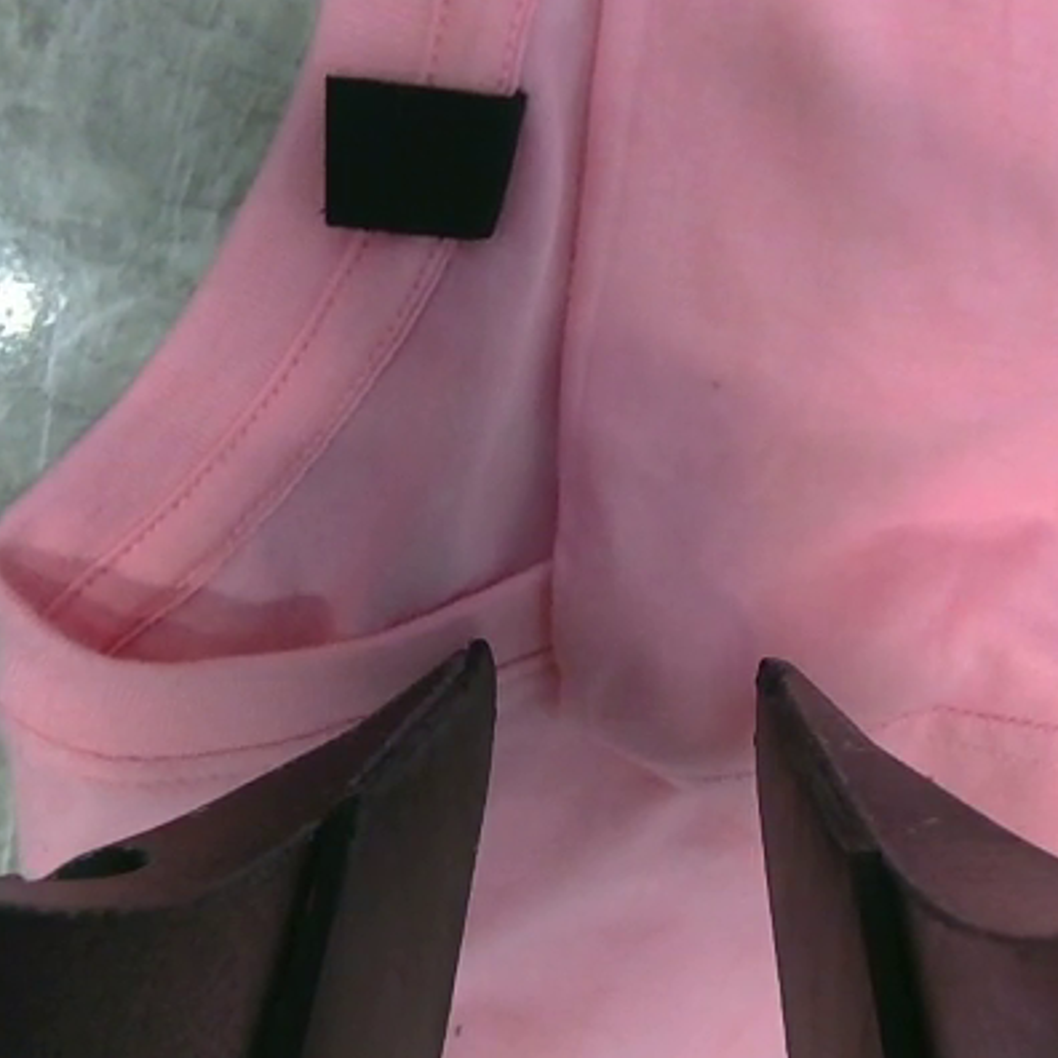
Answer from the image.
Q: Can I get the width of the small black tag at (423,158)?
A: 2.0 cm
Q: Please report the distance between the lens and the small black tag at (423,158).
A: 11.4 cm
